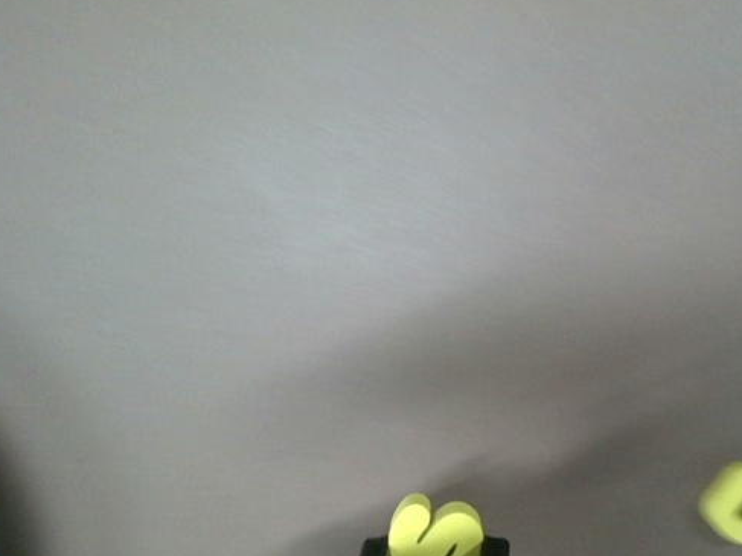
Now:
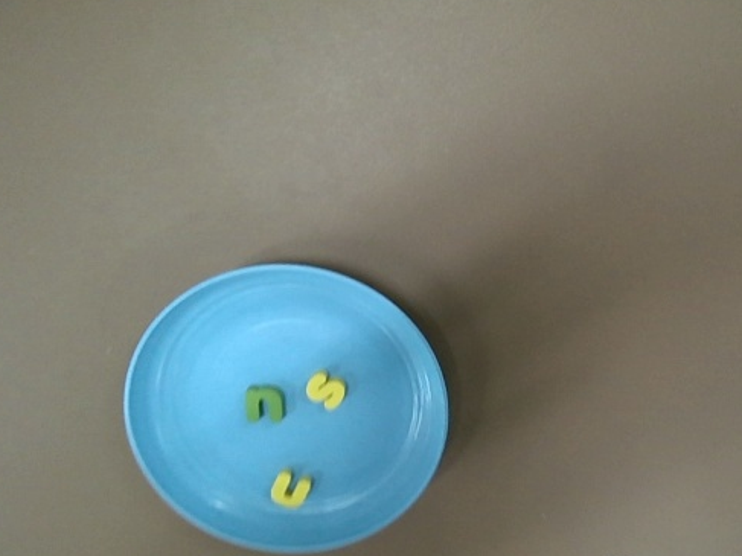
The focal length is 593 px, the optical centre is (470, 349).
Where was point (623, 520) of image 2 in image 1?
out of view
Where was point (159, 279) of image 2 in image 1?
out of view
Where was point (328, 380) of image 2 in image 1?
out of view
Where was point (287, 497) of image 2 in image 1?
out of view
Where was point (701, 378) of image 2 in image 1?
out of view
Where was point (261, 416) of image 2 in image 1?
out of view
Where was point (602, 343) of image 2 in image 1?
[357, 542]
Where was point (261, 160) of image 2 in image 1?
out of view
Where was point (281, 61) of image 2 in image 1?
out of view
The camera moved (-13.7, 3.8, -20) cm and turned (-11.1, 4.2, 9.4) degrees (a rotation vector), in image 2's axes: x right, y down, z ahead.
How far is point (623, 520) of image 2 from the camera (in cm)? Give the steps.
Match in image 1: out of view, so can't triangulate
Depth by eye ≈ 45.6 cm
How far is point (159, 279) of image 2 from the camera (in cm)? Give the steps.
Match in image 1: out of view, so can't triangulate
Depth by eye ≈ 35.9 cm
